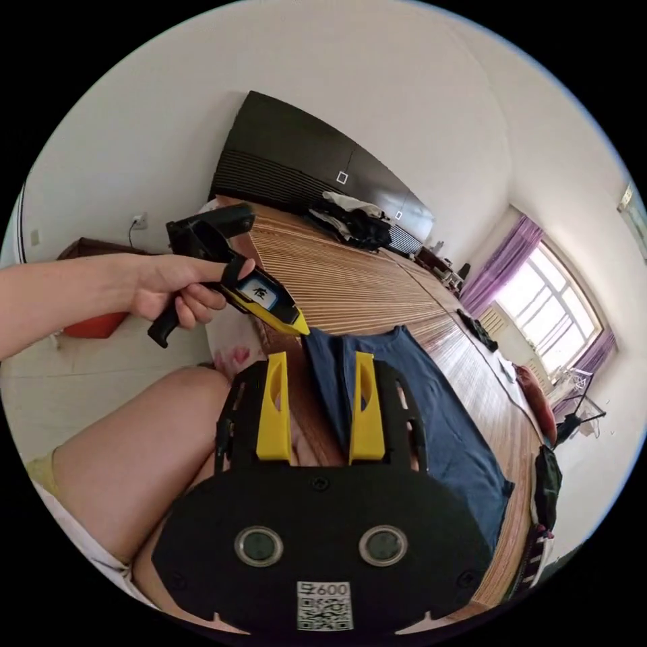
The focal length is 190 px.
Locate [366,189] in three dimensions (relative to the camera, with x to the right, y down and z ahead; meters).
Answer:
(0.314, -1.044, 1.160)

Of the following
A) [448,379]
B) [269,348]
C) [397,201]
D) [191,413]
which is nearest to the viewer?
[191,413]

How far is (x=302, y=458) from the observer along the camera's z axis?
0.734 ft

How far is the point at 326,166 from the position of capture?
2.999 feet

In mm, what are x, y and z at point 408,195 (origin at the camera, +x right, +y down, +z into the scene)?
(782, -1243, 1387)

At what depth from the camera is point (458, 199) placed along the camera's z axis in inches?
67.36

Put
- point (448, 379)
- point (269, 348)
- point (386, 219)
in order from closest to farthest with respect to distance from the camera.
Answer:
point (269, 348), point (448, 379), point (386, 219)

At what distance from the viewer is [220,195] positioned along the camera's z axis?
0.770 metres

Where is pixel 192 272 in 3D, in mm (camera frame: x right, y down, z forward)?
(-130, -58, 157)

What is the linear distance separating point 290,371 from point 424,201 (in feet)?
7.359

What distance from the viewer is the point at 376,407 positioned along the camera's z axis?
0.247 feet

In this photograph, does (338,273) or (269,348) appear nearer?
(269,348)

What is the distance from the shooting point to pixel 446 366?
22.68 inches

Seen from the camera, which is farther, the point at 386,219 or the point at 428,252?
the point at 428,252

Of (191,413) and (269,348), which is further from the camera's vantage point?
(269,348)

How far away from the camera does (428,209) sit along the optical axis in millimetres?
1636

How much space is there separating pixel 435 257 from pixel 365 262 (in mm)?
1834

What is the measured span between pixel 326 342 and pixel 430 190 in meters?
2.177

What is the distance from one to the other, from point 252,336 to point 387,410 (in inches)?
11.46

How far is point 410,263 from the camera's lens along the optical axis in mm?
1555

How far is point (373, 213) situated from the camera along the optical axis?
0.854 m

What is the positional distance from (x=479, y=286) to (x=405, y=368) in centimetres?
407.2

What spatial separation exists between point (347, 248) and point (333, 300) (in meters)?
0.517
